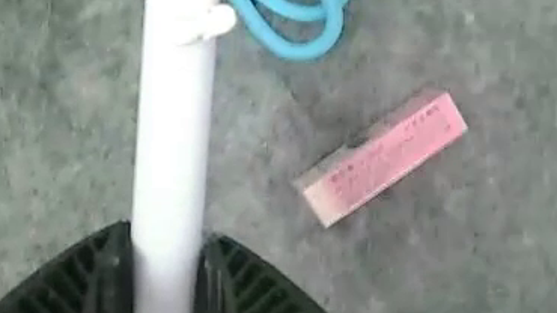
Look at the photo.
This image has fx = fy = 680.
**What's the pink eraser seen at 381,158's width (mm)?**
19

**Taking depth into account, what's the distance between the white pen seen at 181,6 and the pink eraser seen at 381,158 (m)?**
0.133

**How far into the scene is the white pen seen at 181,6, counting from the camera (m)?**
0.113

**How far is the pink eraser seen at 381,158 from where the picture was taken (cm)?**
22.7

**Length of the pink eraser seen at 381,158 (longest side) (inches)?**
2.3

